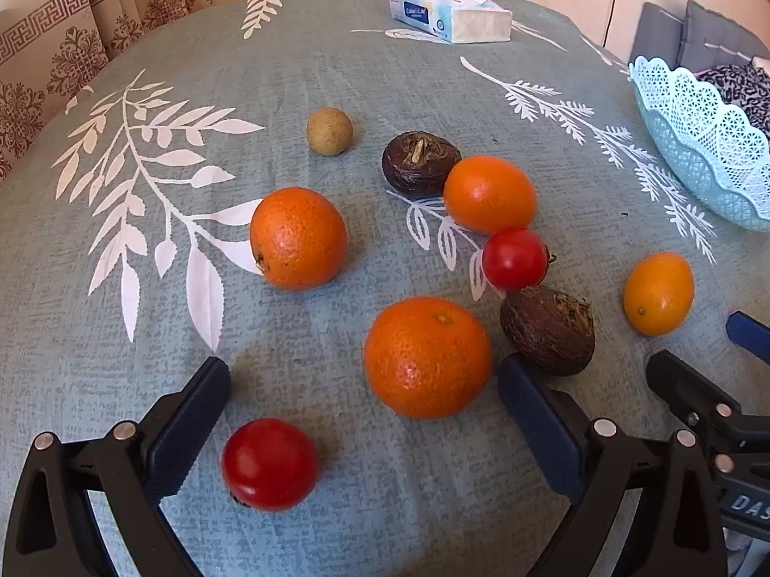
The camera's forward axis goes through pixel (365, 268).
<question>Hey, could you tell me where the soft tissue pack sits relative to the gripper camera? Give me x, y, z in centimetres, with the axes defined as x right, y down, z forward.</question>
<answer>(8.5, -25.3, 25.0)</answer>
